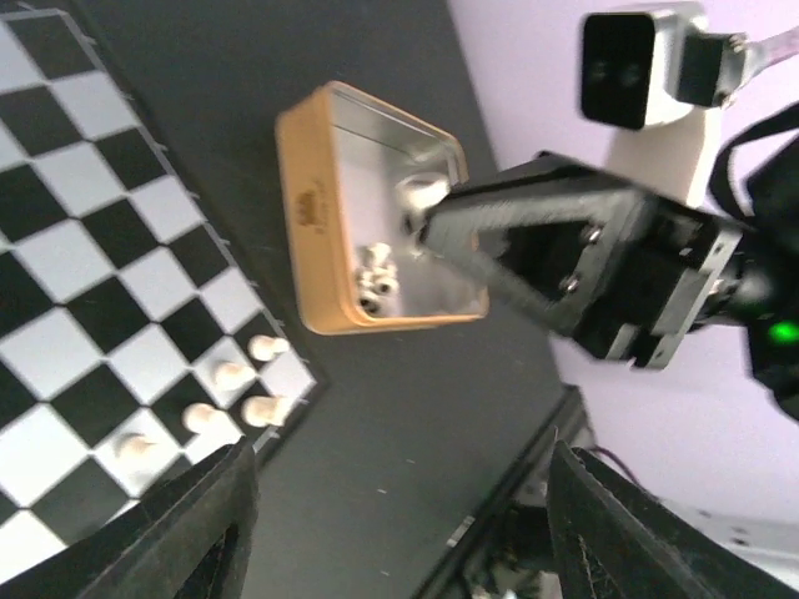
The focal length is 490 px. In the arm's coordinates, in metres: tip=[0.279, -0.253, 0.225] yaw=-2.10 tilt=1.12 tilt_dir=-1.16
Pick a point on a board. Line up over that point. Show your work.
Board: pixel (129, 298)
Going straight down, the gripper lands at: (58, 474)
Error right in the picture ≈ 0.013 m
Error up in the picture ≈ 0.087 m
Picture right, in the arm's axes = (cos(yaw), sin(yaw)) = (cos(-2.10), sin(-2.10)) = (-0.505, -0.863)
Picture up, in the arm's axes = (-sin(yaw), cos(yaw)) = (0.863, -0.505)
Move = error right × picture right + error up × picture up = 0.013 × (-0.505, -0.863) + 0.087 × (0.863, -0.505) = (0.069, -0.055) m
New position = tip + move = (0.279, -0.253) + (0.069, -0.055) = (0.348, -0.308) m
Length of the move = √(0.069² + (-0.055)²) = 0.088 m
Lined up already (within 0.02 m)? 0.088 ≥ 0.02, so no
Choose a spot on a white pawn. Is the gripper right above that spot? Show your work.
White pawn: pixel (265, 346)
Going straight down, the gripper lands at: (58, 474)
Error right in the picture ≈ 0.094 m
Error up in the picture ≈ 0.078 m
Picture right, in the arm's axes = (cos(yaw), sin(yaw)) = (cos(-2.10), sin(-2.10)) = (-0.505, -0.863)
Picture up, in the arm's axes = (-sin(yaw), cos(yaw)) = (0.863, -0.505)
Move = error right × picture right + error up × picture up = 0.094 × (-0.505, -0.863) + 0.078 × (0.863, -0.505) = (0.020, -0.121) m
New position = tip + move = (0.279, -0.253) + (0.020, -0.121) = (0.299, -0.374) m
Length of the move = √(0.020² + (-0.121)²) = 0.123 m
Lined up (within 0.02 m)? 0.123 ≥ 0.02, so no
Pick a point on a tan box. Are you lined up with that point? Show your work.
Tan box: pixel (351, 149)
Going straight down, the gripper lands at: (58, 474)
Error right in the picture ≈ 0.169 m
Error up in the picture ≈ 0.281 m
Picture right, in the arm's axes = (cos(yaw), sin(yaw)) = (cos(-2.10), sin(-2.10)) = (-0.505, -0.863)
Picture up, in the arm's axes = (-sin(yaw), cos(yaw)) = (0.863, -0.505)
Move = error right × picture right + error up × picture up = 0.169 × (-0.505, -0.863) + 0.281 × (0.863, -0.505) = (0.157, -0.288) m
New position = tip + move = (0.279, -0.253) + (0.157, -0.288) = (0.436, -0.541) m
Length of the move = √(0.157² + (-0.288)²) = 0.328 m
Lined up (within 0.02 m)? 0.328 ≥ 0.02, so no
